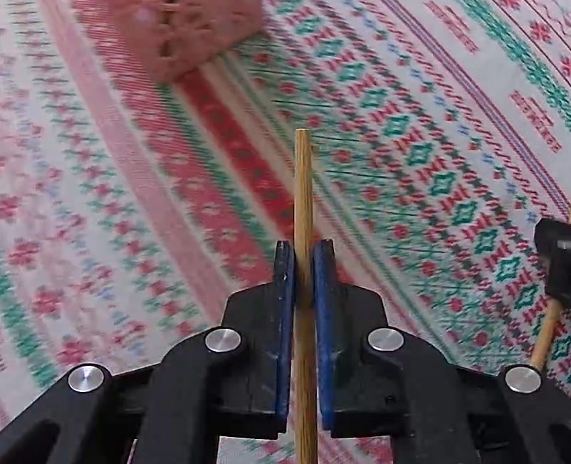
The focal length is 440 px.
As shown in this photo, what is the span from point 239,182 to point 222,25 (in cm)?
7.7

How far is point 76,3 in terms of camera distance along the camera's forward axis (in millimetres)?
220

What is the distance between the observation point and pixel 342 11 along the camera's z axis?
21.0 centimetres

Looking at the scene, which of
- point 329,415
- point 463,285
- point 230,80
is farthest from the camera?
point 230,80

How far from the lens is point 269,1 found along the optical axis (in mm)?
214

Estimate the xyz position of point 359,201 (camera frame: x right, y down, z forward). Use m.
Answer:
(0.033, -0.014, 0.194)

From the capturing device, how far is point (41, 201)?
0.201 meters

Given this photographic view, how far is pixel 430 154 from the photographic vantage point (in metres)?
0.196

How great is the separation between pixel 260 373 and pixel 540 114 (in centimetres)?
19.9

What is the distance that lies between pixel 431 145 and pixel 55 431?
0.188 m

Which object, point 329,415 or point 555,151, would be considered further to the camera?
point 555,151

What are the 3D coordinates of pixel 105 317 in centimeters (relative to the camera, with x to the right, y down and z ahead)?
(-8.3, 4.2, 19.1)

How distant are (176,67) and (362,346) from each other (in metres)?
0.173

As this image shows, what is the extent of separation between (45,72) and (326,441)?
9.43 inches

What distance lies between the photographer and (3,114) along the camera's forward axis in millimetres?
210

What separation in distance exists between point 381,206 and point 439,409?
0.137 meters

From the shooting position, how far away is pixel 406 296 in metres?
0.186

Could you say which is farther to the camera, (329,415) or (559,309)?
(559,309)

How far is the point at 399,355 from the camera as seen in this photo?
78 mm

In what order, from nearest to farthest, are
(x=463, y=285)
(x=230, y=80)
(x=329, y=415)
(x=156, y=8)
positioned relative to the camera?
(x=329, y=415), (x=156, y=8), (x=463, y=285), (x=230, y=80)

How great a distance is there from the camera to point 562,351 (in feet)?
0.578

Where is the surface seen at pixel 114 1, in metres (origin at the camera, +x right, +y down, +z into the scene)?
(-0.066, -0.084, 0.140)

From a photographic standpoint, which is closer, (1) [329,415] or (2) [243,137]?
(1) [329,415]
